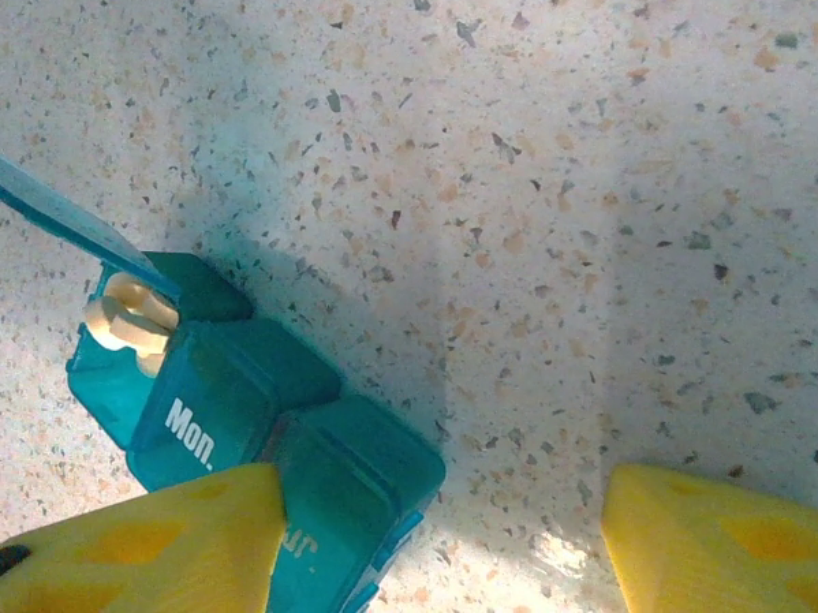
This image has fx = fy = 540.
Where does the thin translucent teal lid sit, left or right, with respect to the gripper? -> Left.
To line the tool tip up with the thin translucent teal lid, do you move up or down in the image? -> Up.
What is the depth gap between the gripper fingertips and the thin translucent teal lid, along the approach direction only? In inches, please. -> 0.8 inches.
